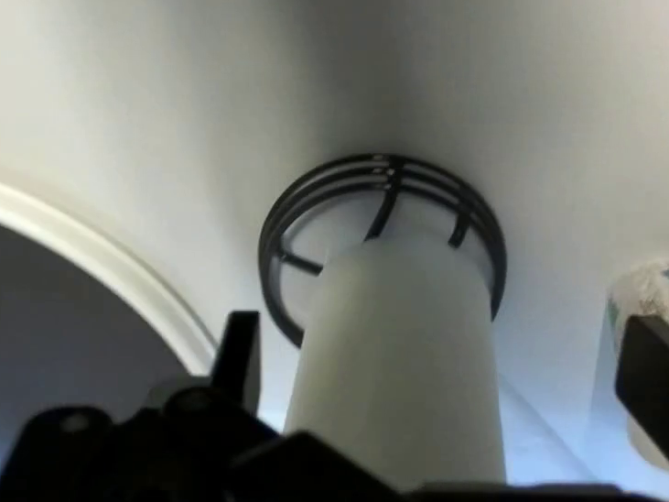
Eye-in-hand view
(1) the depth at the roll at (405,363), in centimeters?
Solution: 32.2 centimetres
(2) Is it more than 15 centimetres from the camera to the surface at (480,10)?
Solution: Yes
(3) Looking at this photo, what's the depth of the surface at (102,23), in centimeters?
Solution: 37.6 centimetres
